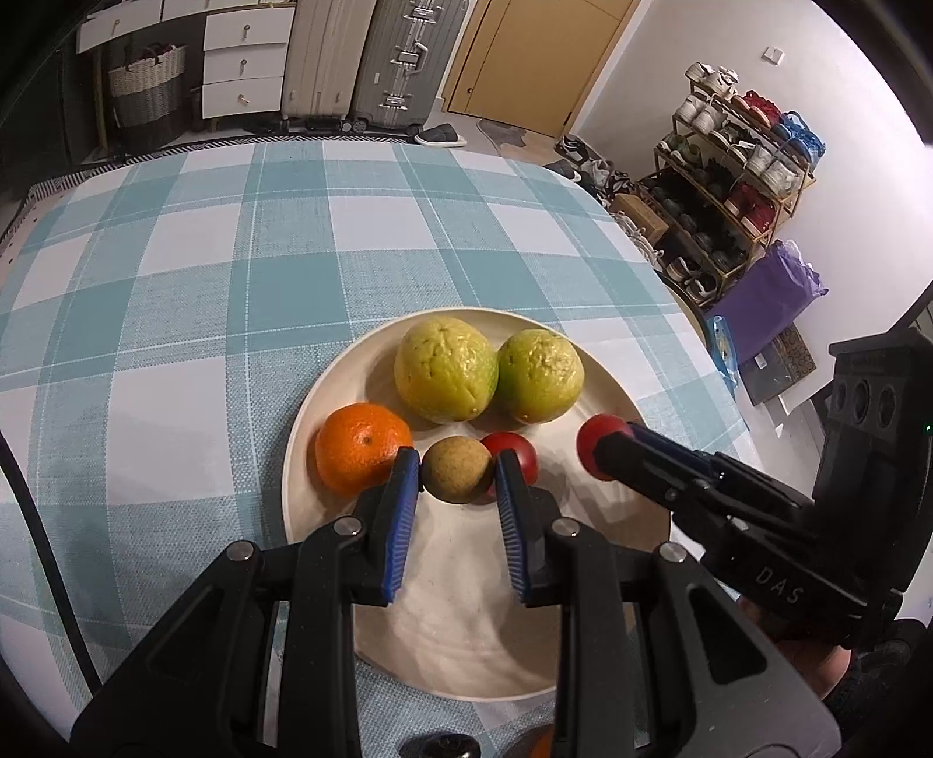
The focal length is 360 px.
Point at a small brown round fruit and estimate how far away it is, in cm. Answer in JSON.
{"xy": [456, 469], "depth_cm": 11.6}
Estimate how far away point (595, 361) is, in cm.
20.4
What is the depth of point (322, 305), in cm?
20.0
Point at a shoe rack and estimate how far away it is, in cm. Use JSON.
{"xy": [735, 169], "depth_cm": 103.4}
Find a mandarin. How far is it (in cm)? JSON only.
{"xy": [362, 446], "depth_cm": 12.9}
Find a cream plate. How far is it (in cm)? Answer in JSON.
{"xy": [466, 618], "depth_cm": 13.0}
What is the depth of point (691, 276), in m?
1.306
